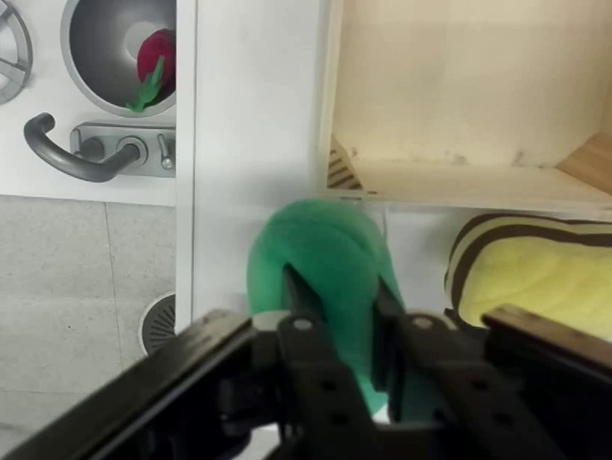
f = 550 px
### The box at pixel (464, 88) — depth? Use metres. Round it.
~0.26 m

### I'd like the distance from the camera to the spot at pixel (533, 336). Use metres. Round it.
~0.12 m

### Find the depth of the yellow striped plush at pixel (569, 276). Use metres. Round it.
~0.24 m

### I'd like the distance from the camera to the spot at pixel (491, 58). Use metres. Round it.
~0.25 m

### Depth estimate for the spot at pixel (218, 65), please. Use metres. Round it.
~0.26 m

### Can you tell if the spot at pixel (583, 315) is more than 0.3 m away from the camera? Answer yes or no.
no

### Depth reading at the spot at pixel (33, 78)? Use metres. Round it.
~0.61 m

